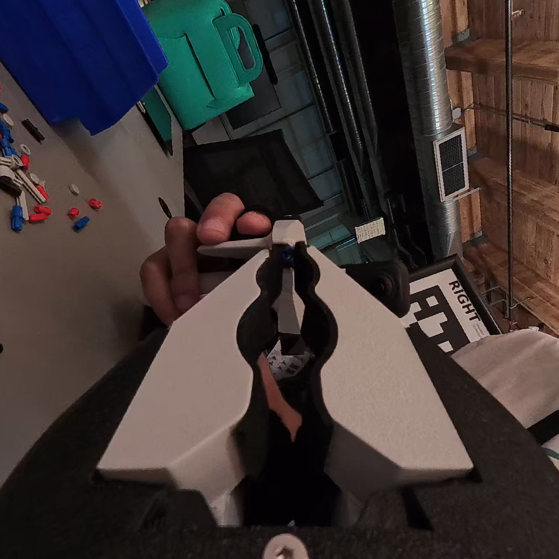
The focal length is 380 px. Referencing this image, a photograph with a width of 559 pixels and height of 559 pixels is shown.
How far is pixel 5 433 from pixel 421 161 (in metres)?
4.518

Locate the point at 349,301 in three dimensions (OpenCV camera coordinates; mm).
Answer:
(20, 6, 105)

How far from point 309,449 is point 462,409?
0.584ft

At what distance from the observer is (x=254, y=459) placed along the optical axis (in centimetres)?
7.1

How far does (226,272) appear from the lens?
0.240 metres

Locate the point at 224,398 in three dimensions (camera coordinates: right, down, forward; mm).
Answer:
(-11, 24, 76)

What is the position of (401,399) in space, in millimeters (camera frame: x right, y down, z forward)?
(25, 25, 75)

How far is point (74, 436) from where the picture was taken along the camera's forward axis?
7.0 centimetres

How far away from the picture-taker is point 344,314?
100mm

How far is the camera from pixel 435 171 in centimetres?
393.1

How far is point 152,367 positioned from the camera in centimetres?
8.5

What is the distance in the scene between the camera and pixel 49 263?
0.239 meters

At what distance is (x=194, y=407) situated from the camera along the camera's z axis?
0.075 meters

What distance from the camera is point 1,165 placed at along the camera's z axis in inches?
9.15
